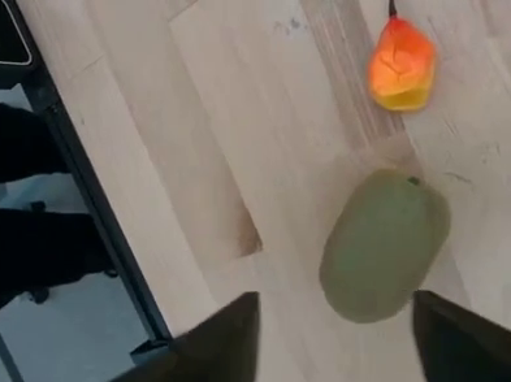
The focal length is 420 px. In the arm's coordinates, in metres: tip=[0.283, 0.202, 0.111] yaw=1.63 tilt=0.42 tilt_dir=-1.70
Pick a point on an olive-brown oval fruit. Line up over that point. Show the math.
Olive-brown oval fruit: pixel (389, 234)
Where the gripper would land: (385, 243)
Offset right in the image ≈ 0.001 m
Offset up in the image ≈ 0.003 m
Image right, in the arm's axes = (cos(yaw), sin(yaw)) = (cos(1.63), sin(1.63)) = (-0.059, 0.998)
Image up, in the arm's axes = (-sin(yaw), cos(yaw)) = (-0.998, -0.059)
Move = offset right × image right + offset up × image up = 0.001 × (-0.059, 0.998) + 0.003 × (-0.998, -0.059) = (-0.003, 0.001) m
New position = tip + move = (0.283, 0.202) + (-0.003, 0.001) = (0.280, 0.203) m
Distance to move = √((-0.003)² + 0.001²) = 0.003 m
Lined up already (within 0.02 m)? 0.003 < 0.02, so yes
